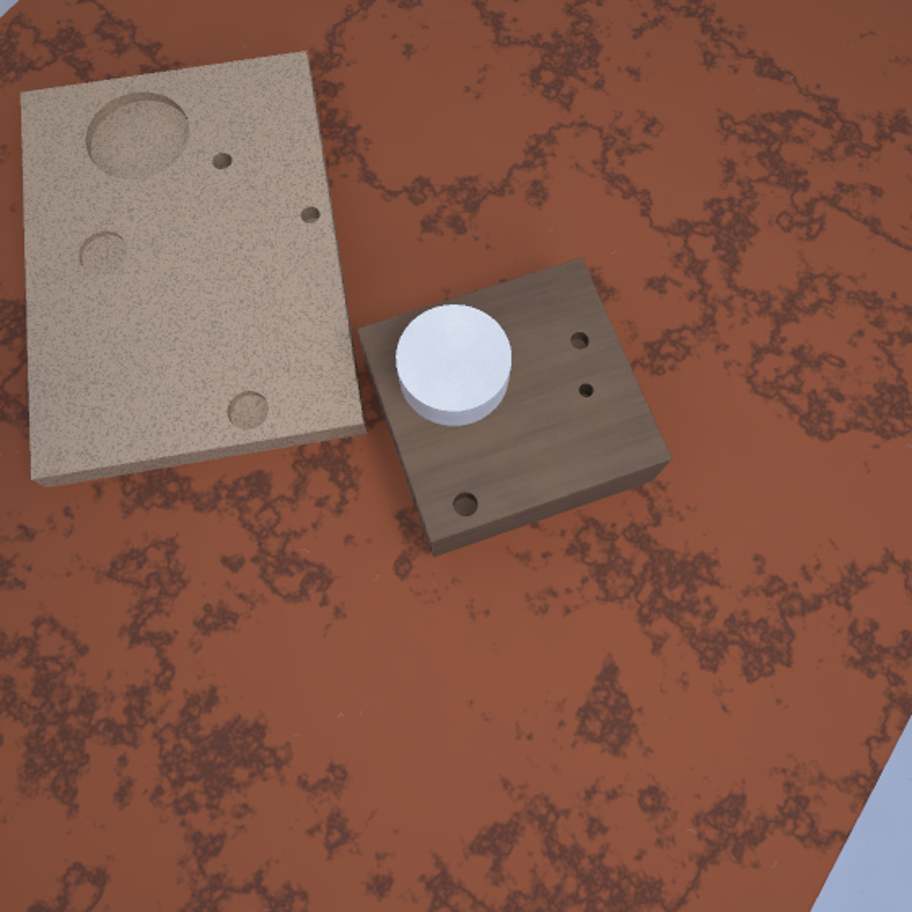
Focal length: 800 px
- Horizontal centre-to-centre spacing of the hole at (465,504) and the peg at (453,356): 6 centimeters
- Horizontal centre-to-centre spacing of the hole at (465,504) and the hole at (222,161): 22 centimeters
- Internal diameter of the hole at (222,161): 1 centimeter
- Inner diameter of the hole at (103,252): 2 centimeters
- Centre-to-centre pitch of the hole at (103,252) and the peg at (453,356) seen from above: 18 centimeters
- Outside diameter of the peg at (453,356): 5 centimeters
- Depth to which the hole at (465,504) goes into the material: 1 centimeter
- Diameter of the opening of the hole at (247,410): 2 centimeters
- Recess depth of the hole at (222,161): 1 centimeter
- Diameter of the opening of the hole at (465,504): 1 centimeter
